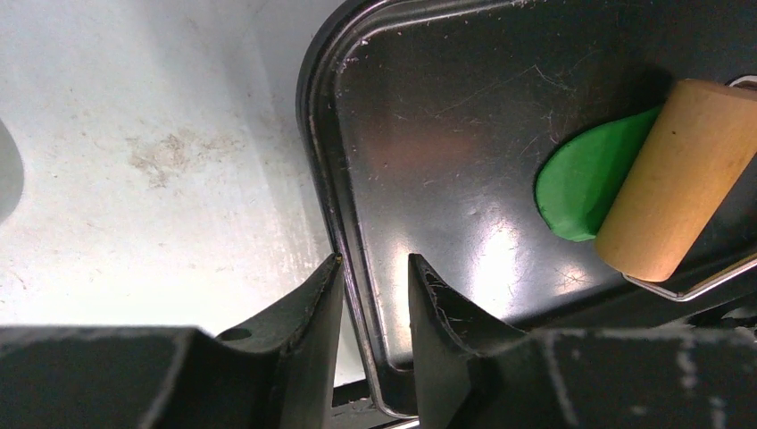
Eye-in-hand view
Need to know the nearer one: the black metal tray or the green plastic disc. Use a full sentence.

Of the black metal tray and the green plastic disc, the one in front from the camera's view is the black metal tray.

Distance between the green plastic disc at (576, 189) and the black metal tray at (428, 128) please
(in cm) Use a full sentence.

The Euclidean distance from the green plastic disc at (576, 189) to the black metal tray at (428, 128) measures 9.7 centimetres.

